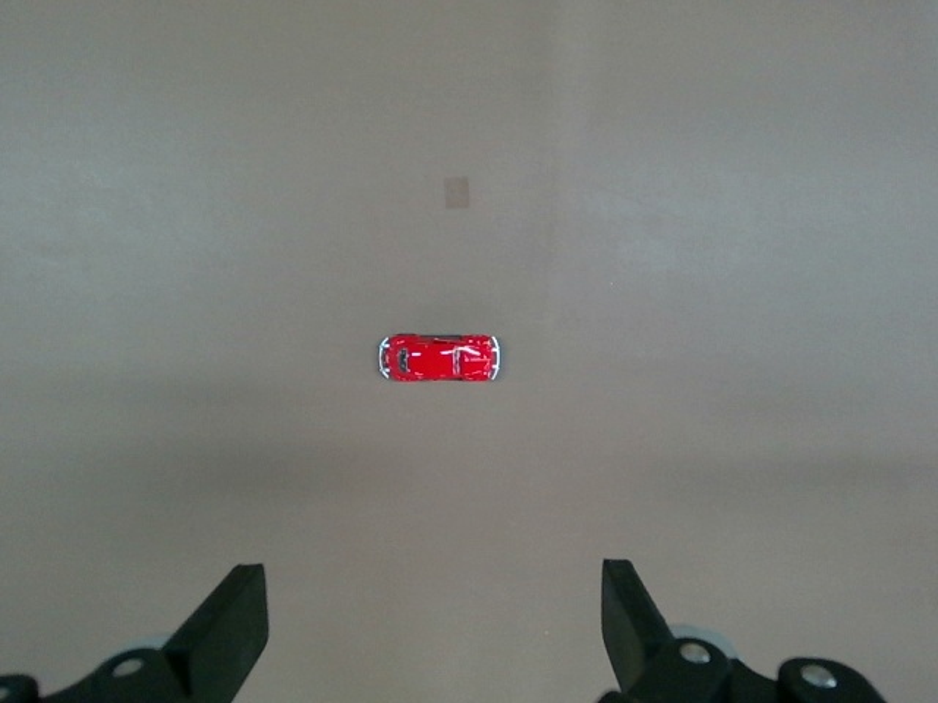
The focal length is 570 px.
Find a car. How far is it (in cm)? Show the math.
Pixel: (408, 358)
Endpoints: (378, 358), (499, 358)
Size in pixels = 499 − 378 = 121 px
Physical size ≈ 11.8 cm
Depth = focal length × physical size ÷ size in pixels = 570 × 11.8 ÷ 121 = 55.6 cm
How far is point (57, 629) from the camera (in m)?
0.586
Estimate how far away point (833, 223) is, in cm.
58.4
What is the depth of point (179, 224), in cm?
54.5
